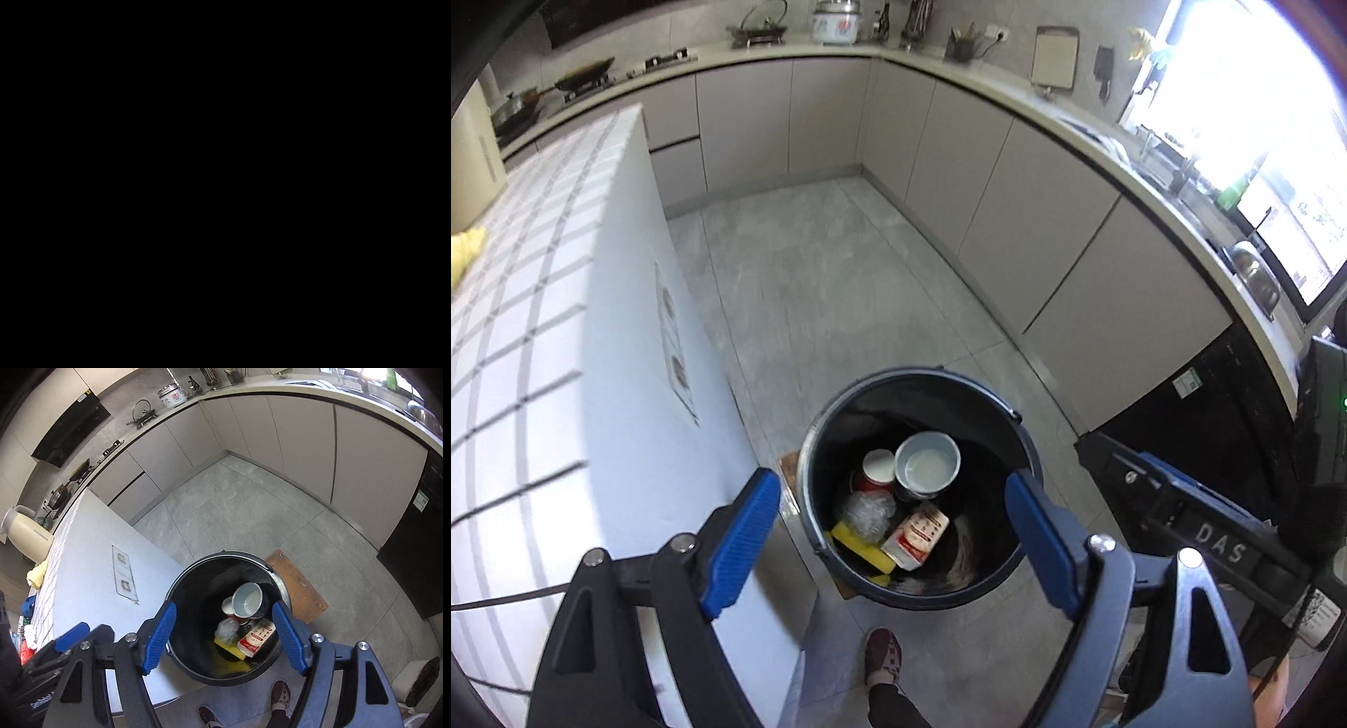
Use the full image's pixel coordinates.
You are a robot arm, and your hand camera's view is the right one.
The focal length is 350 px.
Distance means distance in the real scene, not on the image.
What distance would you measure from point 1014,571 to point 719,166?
2.069 meters

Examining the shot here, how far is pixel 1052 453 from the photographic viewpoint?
1103 millimetres

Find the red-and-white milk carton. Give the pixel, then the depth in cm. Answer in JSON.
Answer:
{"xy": [918, 534], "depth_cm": 43.3}

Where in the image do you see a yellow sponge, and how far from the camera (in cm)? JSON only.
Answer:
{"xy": [860, 548], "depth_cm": 42.6}

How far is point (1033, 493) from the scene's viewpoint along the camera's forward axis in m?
0.094

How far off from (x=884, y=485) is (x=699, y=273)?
123.2 centimetres

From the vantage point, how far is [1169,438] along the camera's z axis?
75.6 centimetres

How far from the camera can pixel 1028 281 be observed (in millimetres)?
1077

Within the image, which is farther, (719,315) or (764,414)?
(719,315)

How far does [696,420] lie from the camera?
0.308 m

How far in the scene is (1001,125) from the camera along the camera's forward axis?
0.842 metres

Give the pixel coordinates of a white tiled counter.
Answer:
(536, 347)

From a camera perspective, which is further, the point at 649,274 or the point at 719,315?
the point at 719,315

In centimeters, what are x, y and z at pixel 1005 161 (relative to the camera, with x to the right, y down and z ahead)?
(38.4, -73.0, 90.9)

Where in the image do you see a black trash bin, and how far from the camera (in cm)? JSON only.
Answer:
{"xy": [809, 448], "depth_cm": 29.8}

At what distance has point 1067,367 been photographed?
1072 mm

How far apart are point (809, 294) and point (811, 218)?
51.1cm

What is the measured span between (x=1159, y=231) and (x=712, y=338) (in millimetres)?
1402

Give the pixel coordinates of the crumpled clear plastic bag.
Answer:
[869,511]

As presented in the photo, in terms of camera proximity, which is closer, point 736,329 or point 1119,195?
point 1119,195

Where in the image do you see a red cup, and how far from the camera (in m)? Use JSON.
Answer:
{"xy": [877, 469], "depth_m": 0.454}

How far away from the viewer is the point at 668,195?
1.227 m

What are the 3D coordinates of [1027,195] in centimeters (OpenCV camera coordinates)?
(44.0, -60.1, 91.2)
